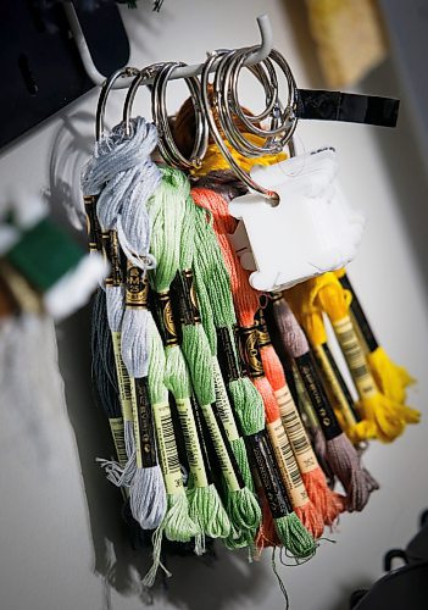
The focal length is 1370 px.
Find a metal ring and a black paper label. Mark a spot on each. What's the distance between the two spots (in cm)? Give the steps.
Metal ring: at (220, 137), depth: about 53.5 cm
Black paper label: at (346, 107), depth: about 56.4 cm
Gap across the image: about 5.5 cm
Depth gap = 56.4 - 53.5 = 2.9 cm
Total distance = sqrt(gap across the image^2 + depth gap^2) = sqrt(5.5^2 + 2.9^2) = 6.2 cm
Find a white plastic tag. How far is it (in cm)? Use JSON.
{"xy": [295, 222], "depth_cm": 54.2}
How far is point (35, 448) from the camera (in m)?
0.53
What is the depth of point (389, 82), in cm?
70.4
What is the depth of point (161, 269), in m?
0.53
